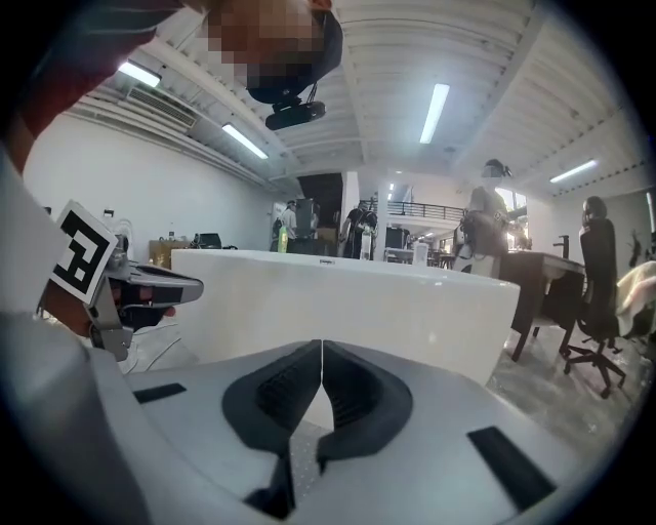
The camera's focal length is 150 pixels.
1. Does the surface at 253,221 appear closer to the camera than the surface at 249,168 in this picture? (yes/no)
no
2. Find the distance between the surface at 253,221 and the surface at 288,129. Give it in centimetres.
283 centimeters
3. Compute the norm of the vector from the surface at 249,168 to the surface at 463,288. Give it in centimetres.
480 centimeters
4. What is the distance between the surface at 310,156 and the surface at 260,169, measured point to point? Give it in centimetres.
147 centimeters
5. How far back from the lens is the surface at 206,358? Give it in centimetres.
57 centimeters
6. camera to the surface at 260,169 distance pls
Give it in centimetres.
368 centimeters
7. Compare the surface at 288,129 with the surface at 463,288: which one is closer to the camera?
the surface at 463,288
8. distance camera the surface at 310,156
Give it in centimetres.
325 centimeters
